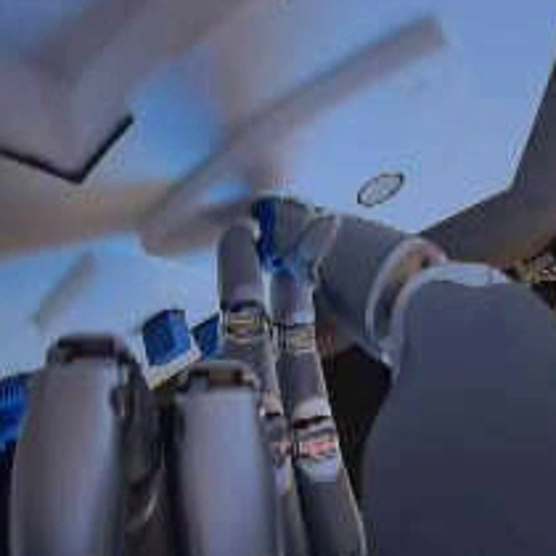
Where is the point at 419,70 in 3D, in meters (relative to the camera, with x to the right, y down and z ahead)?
(0.041, -0.054, 0.101)

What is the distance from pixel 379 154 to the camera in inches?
5.27

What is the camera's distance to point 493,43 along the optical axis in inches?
3.79

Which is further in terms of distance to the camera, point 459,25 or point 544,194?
point 544,194

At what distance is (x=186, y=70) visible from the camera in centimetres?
8.0

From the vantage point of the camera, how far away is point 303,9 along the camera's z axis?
75mm

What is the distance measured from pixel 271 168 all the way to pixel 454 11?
0.067 metres

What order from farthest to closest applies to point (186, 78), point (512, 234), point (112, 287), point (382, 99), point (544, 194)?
point (512, 234), point (544, 194), point (112, 287), point (382, 99), point (186, 78)

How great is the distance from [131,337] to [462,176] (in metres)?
0.196

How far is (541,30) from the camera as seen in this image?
9.2 centimetres

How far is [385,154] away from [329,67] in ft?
0.171

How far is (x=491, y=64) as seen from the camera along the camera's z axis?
10.5 cm

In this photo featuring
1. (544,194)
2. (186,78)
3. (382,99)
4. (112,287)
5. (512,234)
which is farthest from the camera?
(512,234)

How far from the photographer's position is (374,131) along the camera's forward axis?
121mm

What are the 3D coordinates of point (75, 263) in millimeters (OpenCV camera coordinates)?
(-75, -7, 125)

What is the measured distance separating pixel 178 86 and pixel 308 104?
3.6cm

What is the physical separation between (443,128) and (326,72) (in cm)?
6.8

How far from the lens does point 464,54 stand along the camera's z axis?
0.099m

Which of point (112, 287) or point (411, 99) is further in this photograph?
point (112, 287)

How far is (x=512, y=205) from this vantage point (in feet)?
0.841

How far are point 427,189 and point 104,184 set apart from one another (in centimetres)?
15.3

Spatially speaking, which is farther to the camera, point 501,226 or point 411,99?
point 501,226

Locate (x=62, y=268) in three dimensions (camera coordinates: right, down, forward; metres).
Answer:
(-0.080, -0.006, 0.124)
